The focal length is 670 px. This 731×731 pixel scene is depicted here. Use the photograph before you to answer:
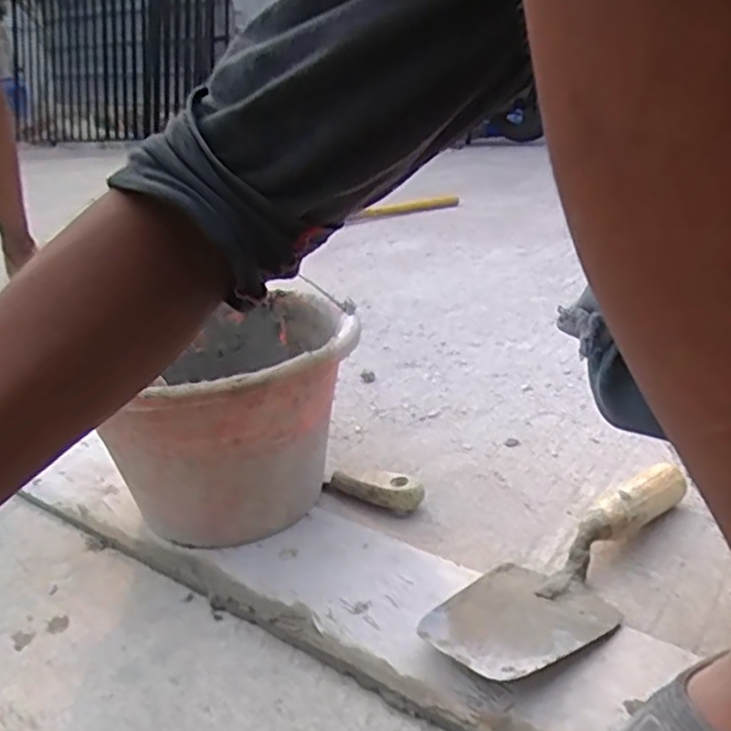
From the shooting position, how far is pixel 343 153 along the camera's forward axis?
275 mm

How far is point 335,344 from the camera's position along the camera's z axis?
50.6 cm

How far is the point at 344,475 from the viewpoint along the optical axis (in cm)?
60.4

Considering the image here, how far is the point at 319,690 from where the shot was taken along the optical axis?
41.6cm

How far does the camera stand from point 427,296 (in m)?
1.133

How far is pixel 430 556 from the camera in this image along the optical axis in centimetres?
51.3

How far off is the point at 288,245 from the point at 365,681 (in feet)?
0.895

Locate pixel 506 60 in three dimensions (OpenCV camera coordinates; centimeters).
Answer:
(5.4, -11.6, 25.5)

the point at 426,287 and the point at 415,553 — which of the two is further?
the point at 426,287

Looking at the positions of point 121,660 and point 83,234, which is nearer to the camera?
point 83,234

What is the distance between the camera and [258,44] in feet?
0.908

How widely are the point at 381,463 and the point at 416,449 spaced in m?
0.047

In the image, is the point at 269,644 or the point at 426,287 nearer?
the point at 269,644

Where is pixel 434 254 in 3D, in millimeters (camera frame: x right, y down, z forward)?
(141, -227, 1367)

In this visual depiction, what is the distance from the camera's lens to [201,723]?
1.307ft

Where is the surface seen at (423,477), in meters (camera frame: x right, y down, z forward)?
(0.055, 0.106, 0.631)

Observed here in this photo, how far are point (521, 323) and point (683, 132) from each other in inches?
33.84

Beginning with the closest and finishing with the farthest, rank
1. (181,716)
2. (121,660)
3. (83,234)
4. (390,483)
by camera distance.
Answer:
(83,234)
(181,716)
(121,660)
(390,483)

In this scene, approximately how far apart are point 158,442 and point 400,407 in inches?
13.33

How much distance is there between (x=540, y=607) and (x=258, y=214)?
31.9 centimetres

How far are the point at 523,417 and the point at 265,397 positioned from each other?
351mm

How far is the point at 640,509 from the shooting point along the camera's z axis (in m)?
0.505

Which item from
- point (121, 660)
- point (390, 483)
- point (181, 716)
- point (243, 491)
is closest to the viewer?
point (181, 716)
